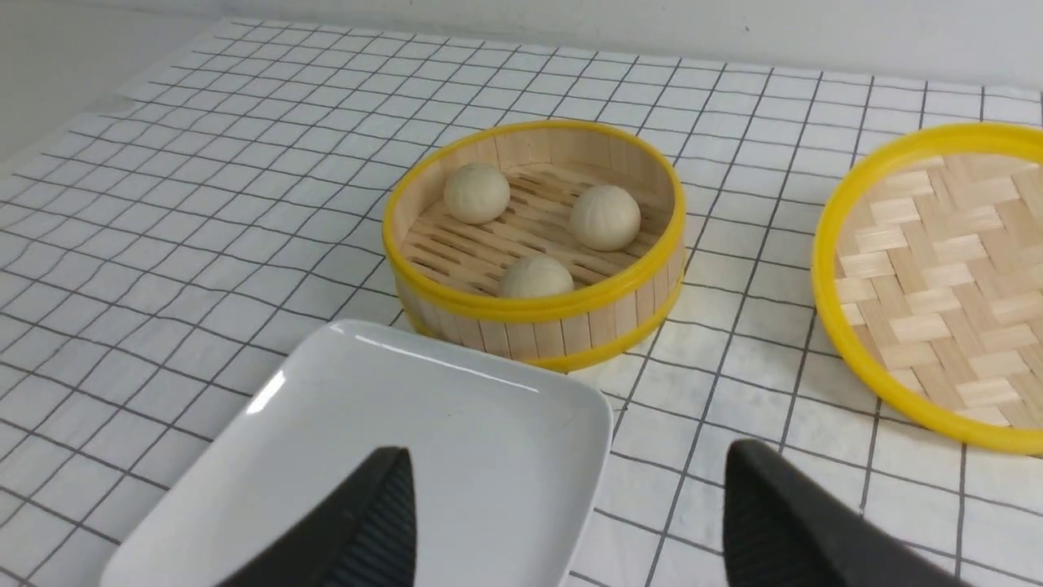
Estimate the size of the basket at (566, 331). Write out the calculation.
Physical size ≈ 21.0 cm
Edge pixels: (384, 245), (684, 245)
Size in the image = 684 - 384 = 300 px
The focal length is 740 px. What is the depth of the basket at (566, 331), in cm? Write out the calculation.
Depth = focal length × physical size / size in the image = 740 × 21.0 / 300 = 51.8 cm
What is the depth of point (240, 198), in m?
0.71
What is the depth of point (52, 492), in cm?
48.7
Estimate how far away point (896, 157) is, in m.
0.50
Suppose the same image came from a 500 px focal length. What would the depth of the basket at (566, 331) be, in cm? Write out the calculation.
Depth = focal length × physical size / size in the image = 500 × 21.0 / 300 = 35.0 cm
